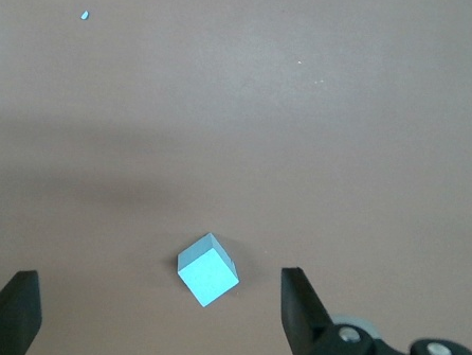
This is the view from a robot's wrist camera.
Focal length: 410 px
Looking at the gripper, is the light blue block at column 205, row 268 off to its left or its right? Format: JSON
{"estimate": "right"}
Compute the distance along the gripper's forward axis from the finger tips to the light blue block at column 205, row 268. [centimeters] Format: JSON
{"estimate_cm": 34.9}
